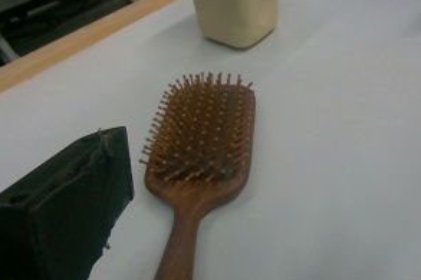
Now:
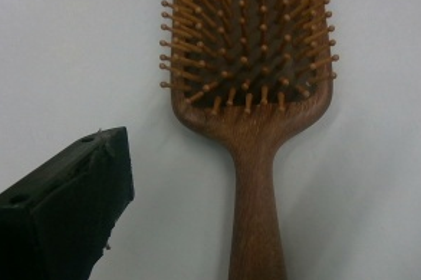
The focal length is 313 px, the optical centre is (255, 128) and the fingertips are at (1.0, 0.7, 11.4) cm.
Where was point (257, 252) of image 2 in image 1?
[173, 271]
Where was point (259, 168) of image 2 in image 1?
[189, 218]
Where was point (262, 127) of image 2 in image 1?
[197, 194]
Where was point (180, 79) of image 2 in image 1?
[153, 161]
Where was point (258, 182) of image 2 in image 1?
[186, 227]
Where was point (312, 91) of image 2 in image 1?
[233, 175]
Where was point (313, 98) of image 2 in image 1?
[234, 180]
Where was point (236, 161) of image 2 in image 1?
[175, 214]
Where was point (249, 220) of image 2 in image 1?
[173, 251]
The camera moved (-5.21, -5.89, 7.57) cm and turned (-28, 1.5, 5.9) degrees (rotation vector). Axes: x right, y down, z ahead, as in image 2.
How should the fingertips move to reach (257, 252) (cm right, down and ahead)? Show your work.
Same point in image 1: (173, 271)
Lens distortion: small
Without the rotation = (173, 271) rotated by (28, -1.5, -5.9) degrees = (179, 117)
Disparity in y = 117 - 252 = -135 px
Pixels from centre = 117 - 128 = -11 px
Depth = (focal length · move down - pixels from centre · move ahead) / disparity = (313 · (-5.89) - (-11) · 7.57) / (-135) = (-1843.57 - (-83.27)) / (-135) = -1760.3 / (-135) = 13.0 cm
Right of the camera = (x - centre x) · depth / focal length = (257 - 255) · 13.0 / 313 = 0.1 cm
Down from the camera = (y - centre y) · depth / focal length = (252 - 128) · 13.0 / 313 = 5.2 cm
From the fingertips = (right, down, depth) - fingertips = (0.1, 5.2, 13.0) - (1.0, 0.7, 11.4) = (-0.9, 4.5, 1.6) cm
Between the fingers? no
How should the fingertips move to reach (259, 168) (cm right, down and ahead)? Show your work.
Same point in image 1: (189, 218)
Lens distortion: small
Without the rotation = (189, 218) rotated by (28, -1.5, -5.9) degrees = (183, 69)
Disparity in y = 69 - 168 = -99 px
Pixels from centre = 69 - 128 = -59 px
Depth = (focal length · move down - pixels from centre · move ahead) / disparity = (313 · (-5.89) - (-59) · 7.57) / (-99) = (-1843.57 - (-446.63)) / (-99) = -1396.94 / (-99) = 14.1 cm
Right of the camera = (x - centre x) · depth / focal length = (259 - 255) · 14.1 / 313 = 0.2 cm
Down from the camera = (y - centre y) · depth / focal length = (168 - 128) · 14.1 / 313 = 1.8 cm
From the fingertips = (right, down, depth) - fingertips = (0.2, 1.8, 14.1) - (1.0, 0.7, 11.4) = (-0.8, 1.1, 2.7) cm
Between the fingers? no
